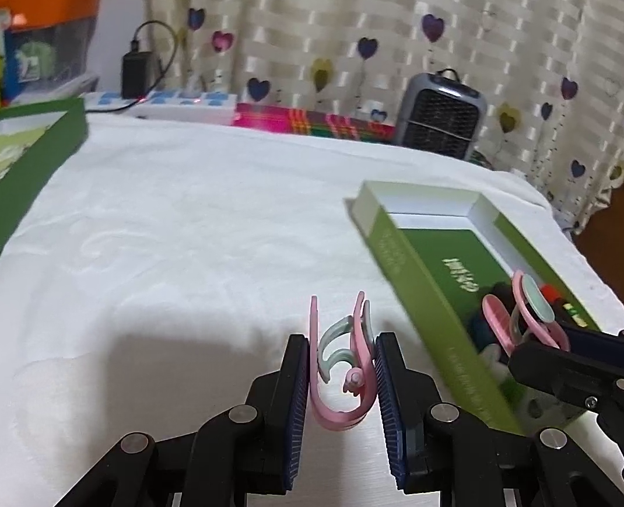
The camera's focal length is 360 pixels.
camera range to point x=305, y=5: 22.3in
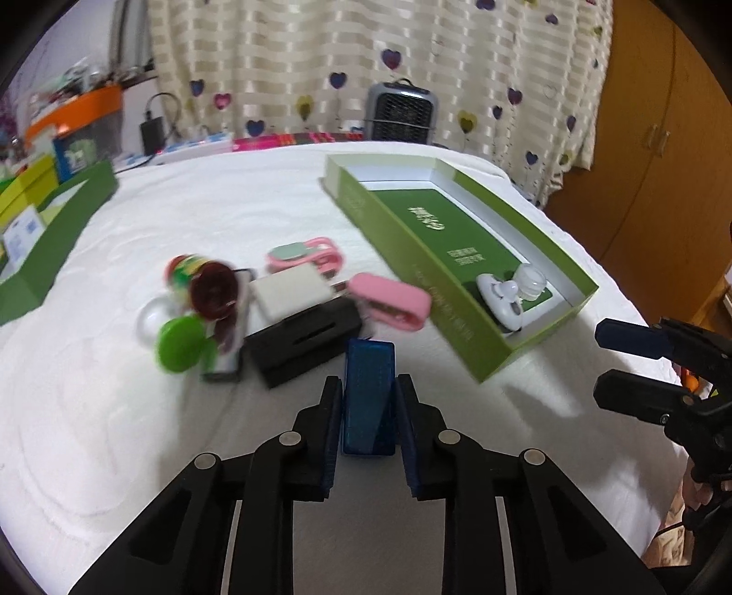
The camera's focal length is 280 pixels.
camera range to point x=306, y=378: 5.3in
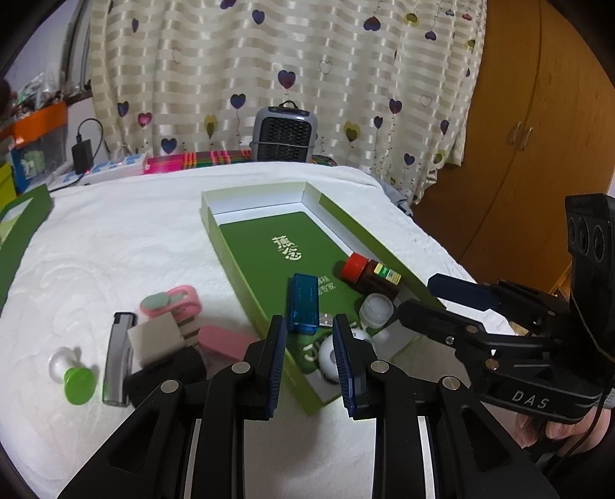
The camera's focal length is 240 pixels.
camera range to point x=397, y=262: 8.7in
